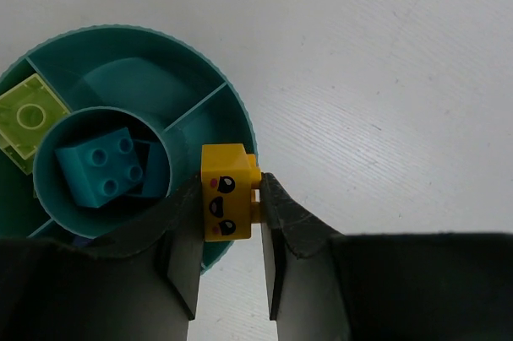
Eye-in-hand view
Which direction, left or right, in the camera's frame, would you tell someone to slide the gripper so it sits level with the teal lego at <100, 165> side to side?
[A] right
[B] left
B

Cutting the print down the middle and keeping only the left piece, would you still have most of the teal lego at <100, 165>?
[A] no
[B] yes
B

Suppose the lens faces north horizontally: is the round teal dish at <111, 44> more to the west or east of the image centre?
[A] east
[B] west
B

